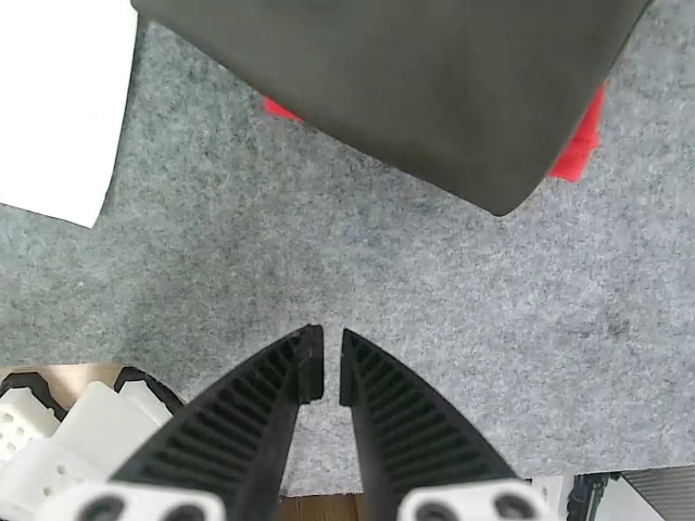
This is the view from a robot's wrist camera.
Q1. I'm trying to tell which is farther from the camera, the surface at (272, 48) or the surface at (519, 389).
A1. The surface at (519, 389)

Q2. I'm trying to tell which is farther from the camera, the surface at (411, 342) or the surface at (353, 121).
A2. The surface at (411, 342)

Q3. I'm trying to tell which is farther from the camera, the surface at (556, 258) or the surface at (639, 442).
A3. The surface at (639, 442)

Q4. Let me know the depth of the surface at (266, 205).
A4. 235 mm

Q5. how far is the surface at (266, 205) from the surface at (353, 121) in real life
A5. 83 mm

